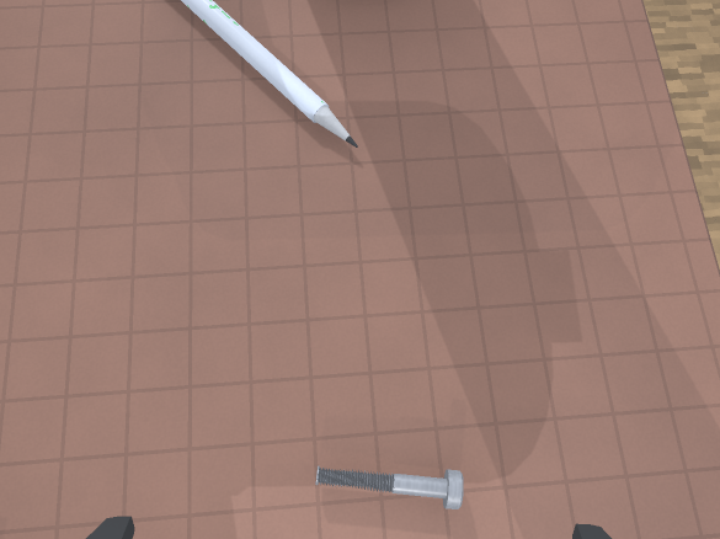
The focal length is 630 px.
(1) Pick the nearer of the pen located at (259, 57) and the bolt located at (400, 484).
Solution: the bolt
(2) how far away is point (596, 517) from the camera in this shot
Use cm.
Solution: about 16.3 centimeters
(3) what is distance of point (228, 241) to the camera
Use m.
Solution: about 0.186 meters
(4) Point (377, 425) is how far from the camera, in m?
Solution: about 0.169 meters
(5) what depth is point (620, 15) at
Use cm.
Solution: about 21.9 centimeters
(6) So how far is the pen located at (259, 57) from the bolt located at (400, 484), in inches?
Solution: about 5.3 inches
